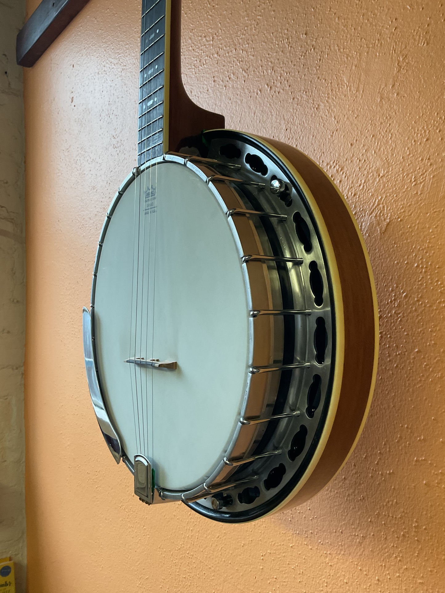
the white drumhead near (x=177, y=326) length estimate: 27.9 centimeters
camera depth of the white drumhead near (x=177, y=326): 63.4 centimeters
